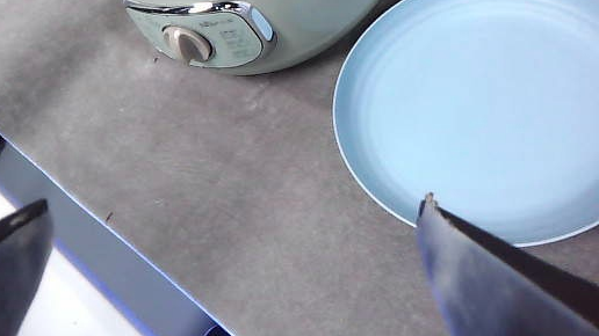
Operator: In a straight line, how far is the knob @ (x=187, y=45) from the fingertips?
Robot: 265 millimeters.
Operator: In gripper-forward terms, how far away is the plate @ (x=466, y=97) from the tips?
Robot: 232 millimeters.
Operator: I'm aiming for the plate: left or right from here?
Robot: Right.
